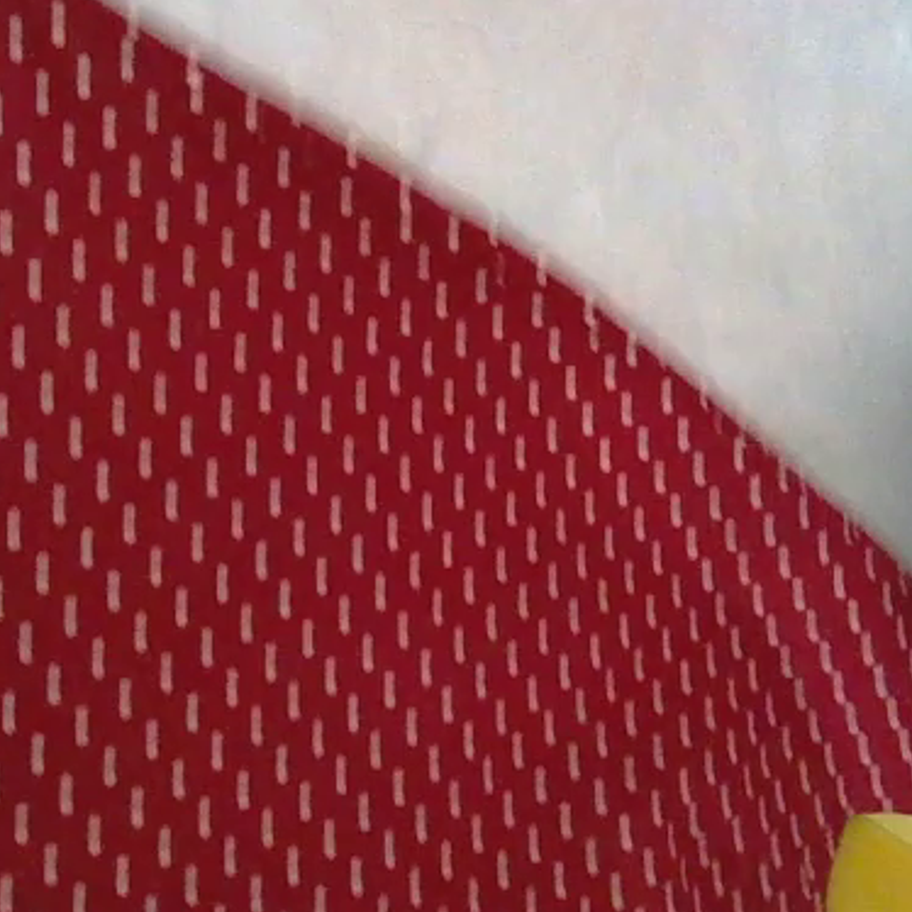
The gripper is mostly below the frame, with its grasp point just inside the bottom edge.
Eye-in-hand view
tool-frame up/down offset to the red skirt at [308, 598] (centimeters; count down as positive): 6
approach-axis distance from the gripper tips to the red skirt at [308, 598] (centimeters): 15
